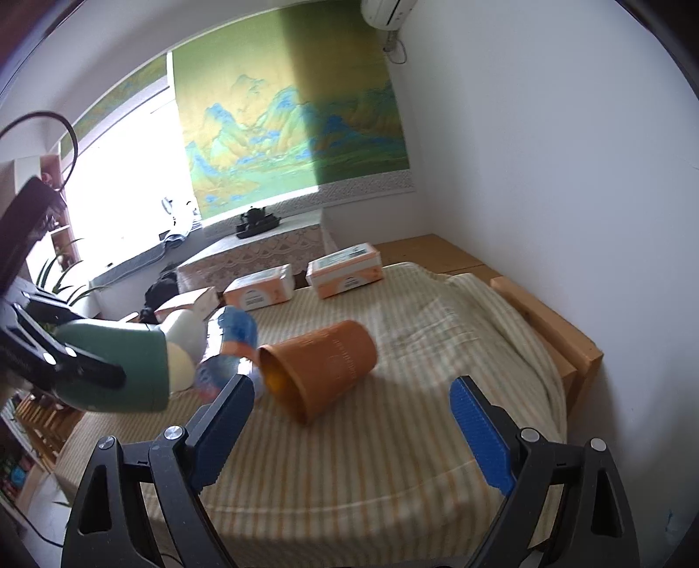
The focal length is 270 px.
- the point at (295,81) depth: 1.25 m
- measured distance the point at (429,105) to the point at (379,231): 0.90 m
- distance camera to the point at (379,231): 1.77 m
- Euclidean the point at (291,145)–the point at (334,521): 1.79 m
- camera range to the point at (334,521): 0.13 m
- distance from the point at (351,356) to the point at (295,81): 1.82 m
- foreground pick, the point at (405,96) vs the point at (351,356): the point at (351,356)
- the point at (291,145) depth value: 1.46 m
